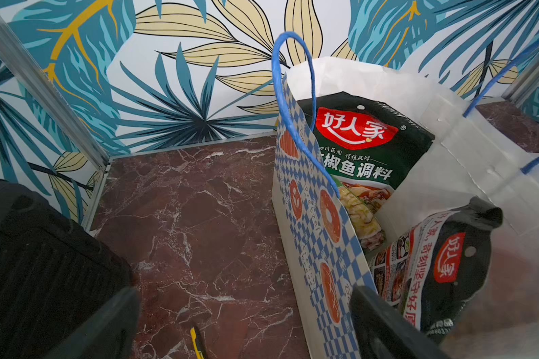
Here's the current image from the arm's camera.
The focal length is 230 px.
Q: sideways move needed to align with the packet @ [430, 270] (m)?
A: Right 0.169 m
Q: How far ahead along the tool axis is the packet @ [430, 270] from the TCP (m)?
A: ~0.082 m
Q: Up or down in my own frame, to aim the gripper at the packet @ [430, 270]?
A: Down
